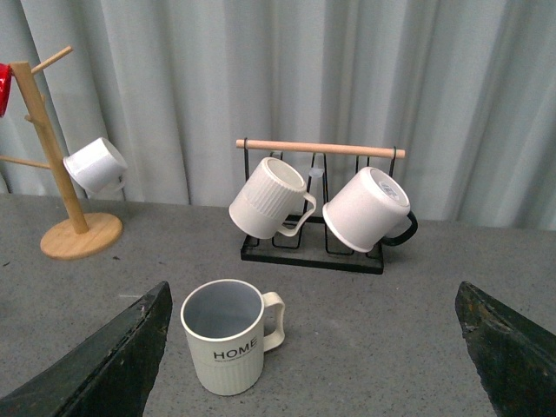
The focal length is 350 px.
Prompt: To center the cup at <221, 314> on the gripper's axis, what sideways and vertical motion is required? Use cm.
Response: Go 7.6cm to the left and 23.9cm down.

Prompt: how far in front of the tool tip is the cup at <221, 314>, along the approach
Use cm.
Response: 21.6cm more.

